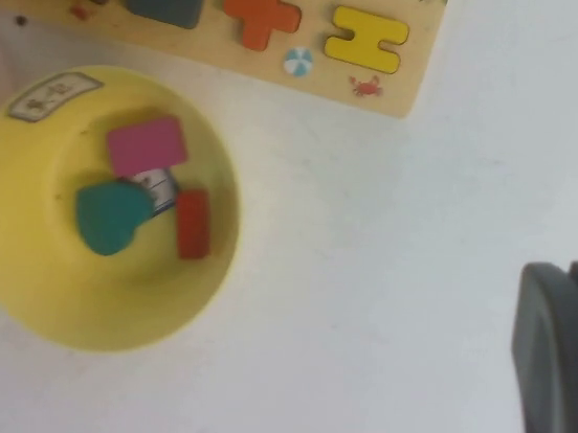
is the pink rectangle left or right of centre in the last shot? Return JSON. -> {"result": "left"}
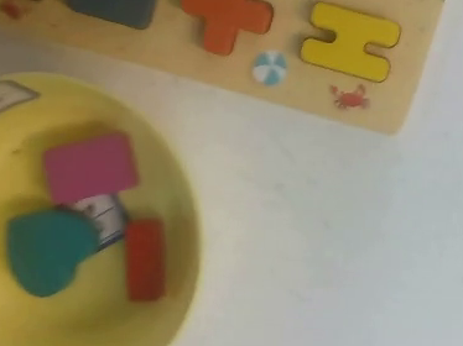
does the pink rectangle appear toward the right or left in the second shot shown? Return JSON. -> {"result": "left"}
